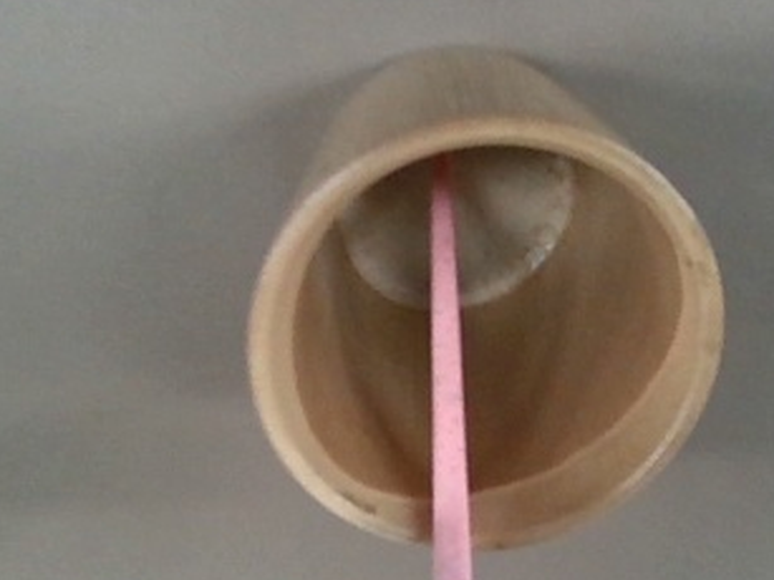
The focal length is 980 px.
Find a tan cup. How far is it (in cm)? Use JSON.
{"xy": [588, 271], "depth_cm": 24.7}
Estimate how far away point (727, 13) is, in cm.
26.9
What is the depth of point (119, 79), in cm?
27.2
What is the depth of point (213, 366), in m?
0.308
